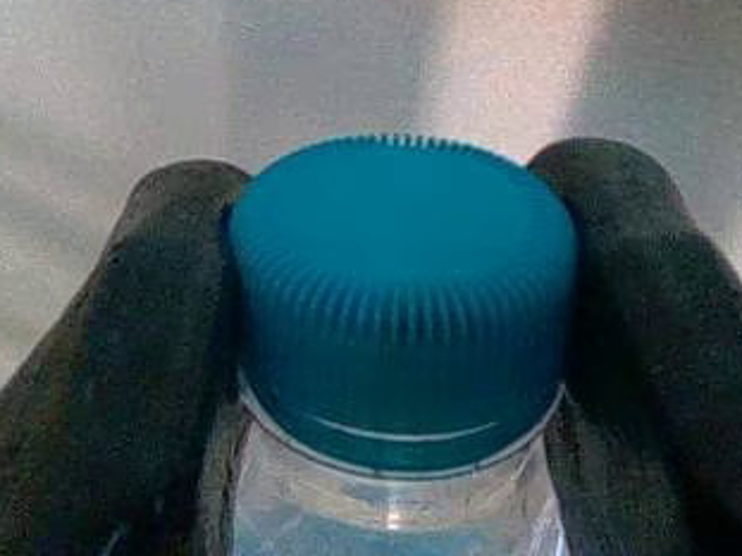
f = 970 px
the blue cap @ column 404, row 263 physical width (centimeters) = 2.5
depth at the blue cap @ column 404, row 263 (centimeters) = 7.4
